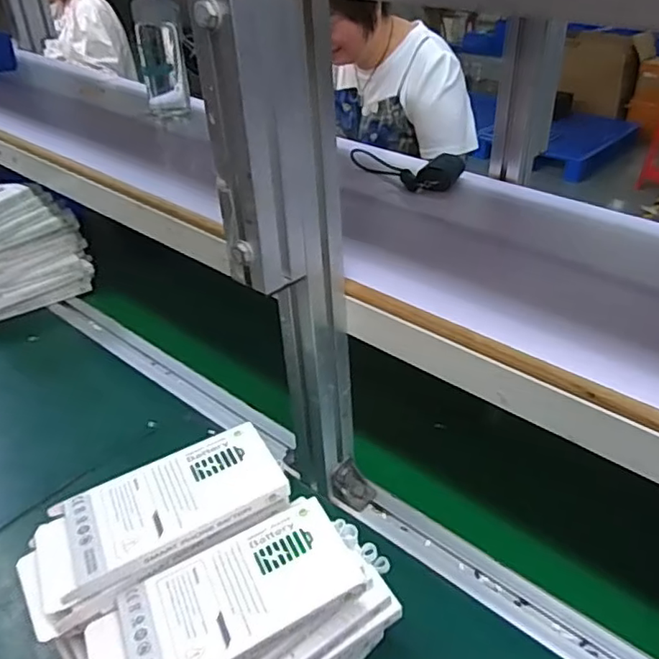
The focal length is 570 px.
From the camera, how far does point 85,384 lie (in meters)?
0.741

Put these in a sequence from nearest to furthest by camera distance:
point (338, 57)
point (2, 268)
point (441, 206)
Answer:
point (441, 206)
point (2, 268)
point (338, 57)

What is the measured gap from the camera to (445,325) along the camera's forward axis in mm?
426

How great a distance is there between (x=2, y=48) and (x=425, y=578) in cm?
114.7

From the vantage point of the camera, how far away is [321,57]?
37.7 centimetres

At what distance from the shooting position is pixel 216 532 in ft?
1.380

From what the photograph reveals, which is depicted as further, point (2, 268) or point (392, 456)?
point (2, 268)

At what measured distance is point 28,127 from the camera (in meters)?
1.234

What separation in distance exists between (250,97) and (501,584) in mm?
439

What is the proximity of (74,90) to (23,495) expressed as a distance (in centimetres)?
96.3

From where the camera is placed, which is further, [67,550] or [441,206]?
[441,206]

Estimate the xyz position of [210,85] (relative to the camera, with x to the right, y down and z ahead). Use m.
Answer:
(-0.069, -0.151, 0.359)

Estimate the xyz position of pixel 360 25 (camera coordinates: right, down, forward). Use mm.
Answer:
(65, -572, 1035)

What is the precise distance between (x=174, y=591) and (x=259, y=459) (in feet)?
0.314

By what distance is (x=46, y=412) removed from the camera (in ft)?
2.332

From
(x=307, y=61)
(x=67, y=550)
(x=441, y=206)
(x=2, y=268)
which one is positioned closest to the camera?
(x=307, y=61)

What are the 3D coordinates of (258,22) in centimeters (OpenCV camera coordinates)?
(-3.8, -17.7, 32.8)

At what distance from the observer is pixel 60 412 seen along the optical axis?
0.711 m

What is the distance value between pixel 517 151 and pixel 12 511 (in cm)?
63.2

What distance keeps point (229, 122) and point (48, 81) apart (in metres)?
1.054

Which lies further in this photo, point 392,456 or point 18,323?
point 18,323

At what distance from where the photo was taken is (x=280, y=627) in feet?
1.193

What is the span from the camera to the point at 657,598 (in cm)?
53.7
